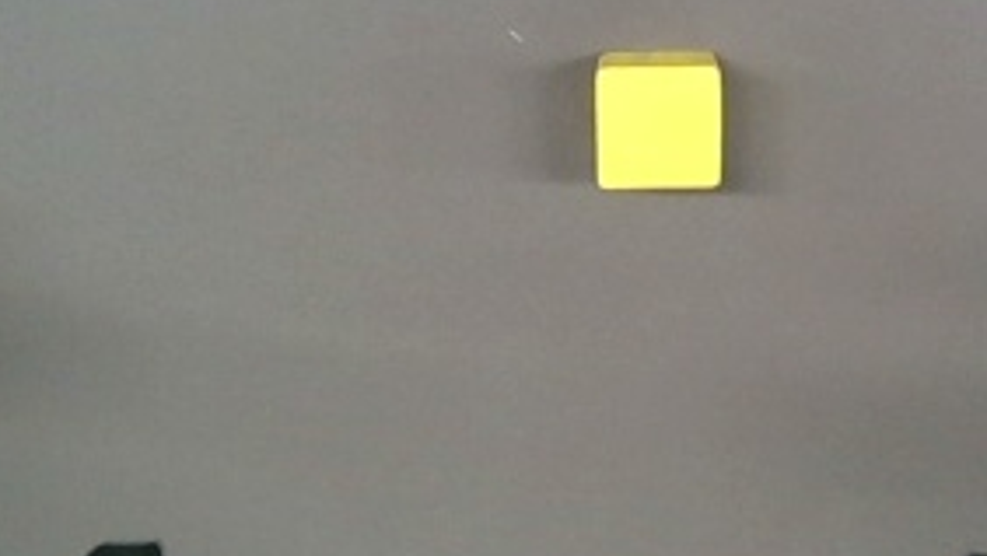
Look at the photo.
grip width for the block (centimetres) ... 5.3
